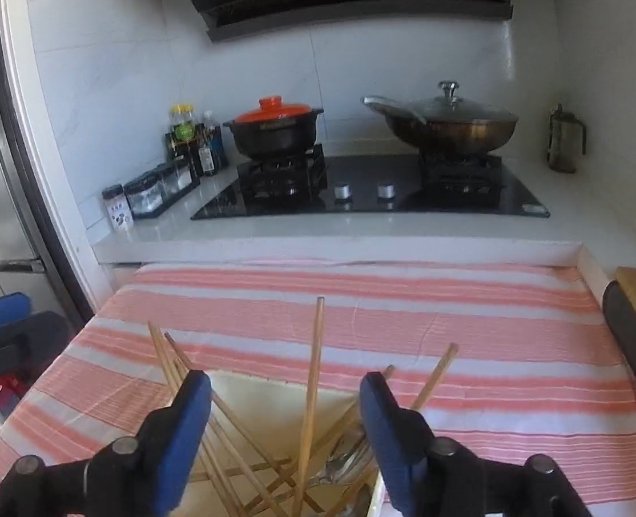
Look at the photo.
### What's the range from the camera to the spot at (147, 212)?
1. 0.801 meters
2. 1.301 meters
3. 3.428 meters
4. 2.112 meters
1. 0.801 meters

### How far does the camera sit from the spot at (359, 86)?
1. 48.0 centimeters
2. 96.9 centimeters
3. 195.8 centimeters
2. 96.9 centimeters

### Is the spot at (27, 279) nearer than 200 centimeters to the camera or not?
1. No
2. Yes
2. Yes

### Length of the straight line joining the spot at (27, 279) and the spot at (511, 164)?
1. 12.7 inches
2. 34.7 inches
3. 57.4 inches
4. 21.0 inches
3. 57.4 inches

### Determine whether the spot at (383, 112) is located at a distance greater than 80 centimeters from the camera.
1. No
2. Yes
1. No

